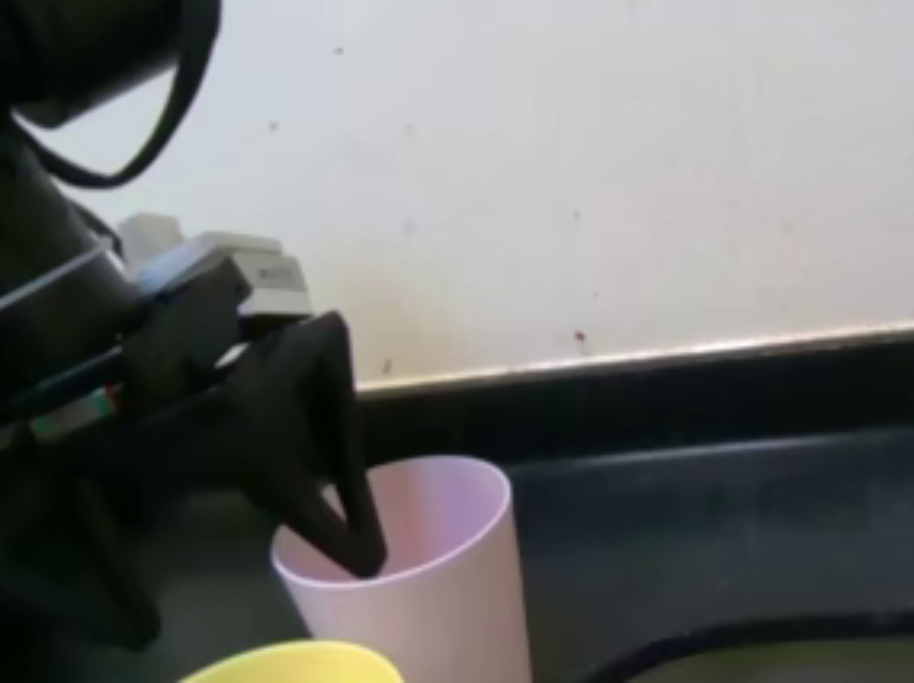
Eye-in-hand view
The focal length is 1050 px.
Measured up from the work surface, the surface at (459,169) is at 14 cm.
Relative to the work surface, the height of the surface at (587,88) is 17 cm.
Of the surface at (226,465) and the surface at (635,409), the surface at (635,409) is lower.
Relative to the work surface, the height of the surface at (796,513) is 0 cm.
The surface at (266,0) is 22 cm above the work surface.
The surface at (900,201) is 10 cm above the work surface.
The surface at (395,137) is 16 cm above the work surface.
